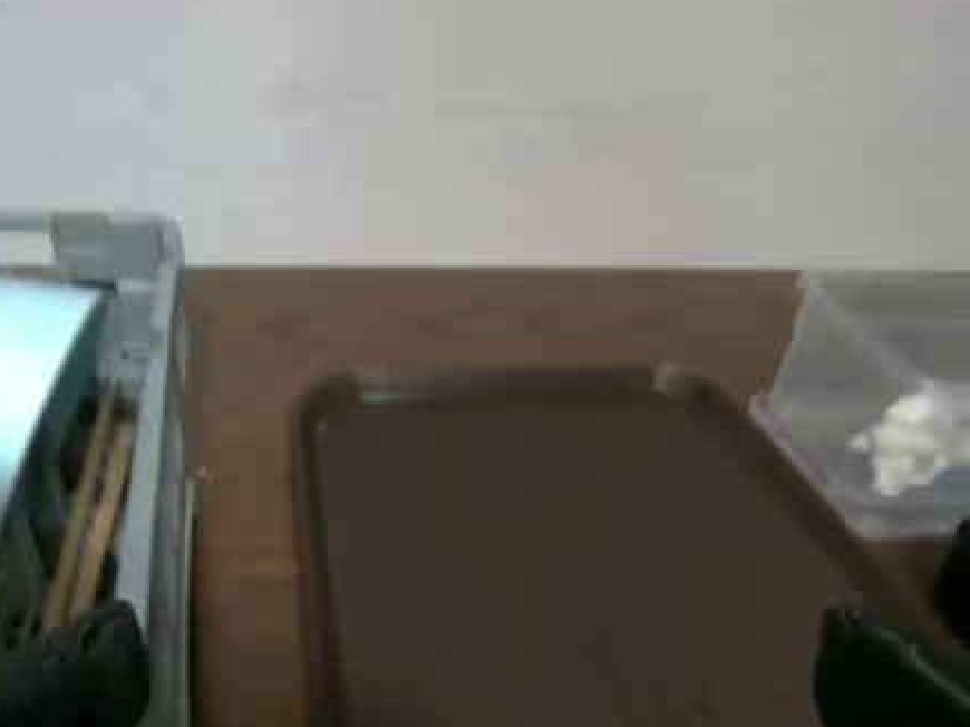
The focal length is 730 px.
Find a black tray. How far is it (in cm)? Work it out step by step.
Position in the image: (571, 585)
Edges: (304, 578), (837, 575)
Apparent span = √((837 - 304)² + (578 - 575)²) = 533 px
True span ≈ 28.0 cm
Distance = focal length × true span / apparent span = 730 × 28.0 / 533 = 38.3 cm
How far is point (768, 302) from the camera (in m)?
0.679
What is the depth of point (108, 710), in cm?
8.8
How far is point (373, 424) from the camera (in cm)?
44.8
